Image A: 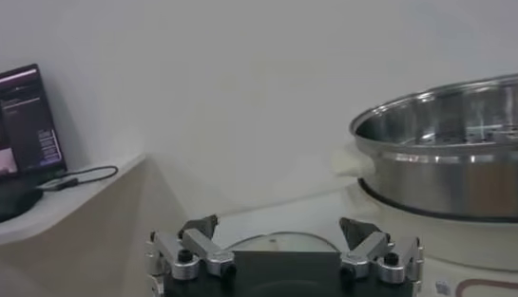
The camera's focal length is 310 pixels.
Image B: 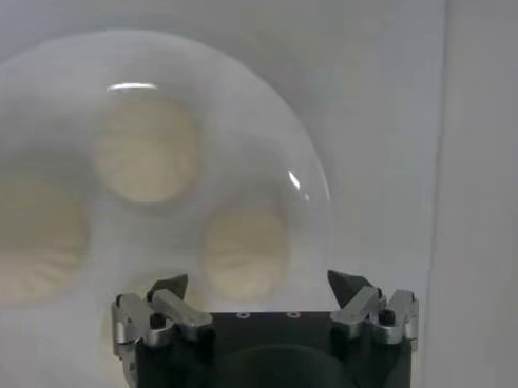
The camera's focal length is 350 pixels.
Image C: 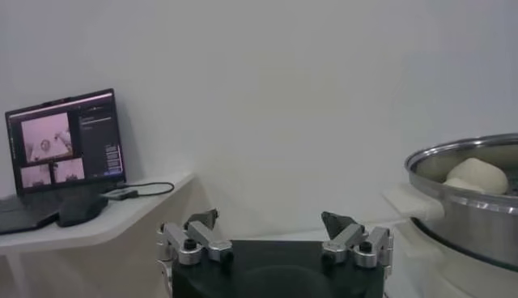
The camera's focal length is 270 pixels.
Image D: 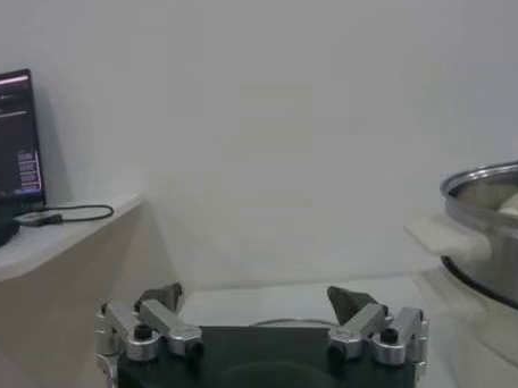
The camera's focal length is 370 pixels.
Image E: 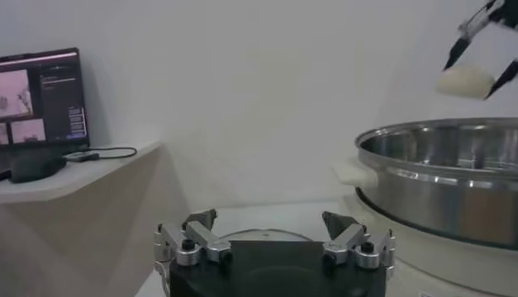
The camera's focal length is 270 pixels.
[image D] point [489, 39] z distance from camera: 24.0 in
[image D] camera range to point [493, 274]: 12.2 in
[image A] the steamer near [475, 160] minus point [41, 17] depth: -18.2 in
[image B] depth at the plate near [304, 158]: 12.1 in
